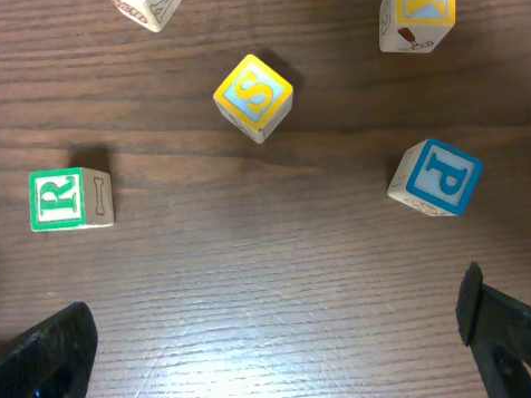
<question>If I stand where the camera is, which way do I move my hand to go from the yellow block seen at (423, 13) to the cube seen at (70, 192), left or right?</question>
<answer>Left.</answer>
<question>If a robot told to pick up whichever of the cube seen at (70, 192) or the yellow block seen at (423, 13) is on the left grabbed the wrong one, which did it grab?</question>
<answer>The yellow block.</answer>
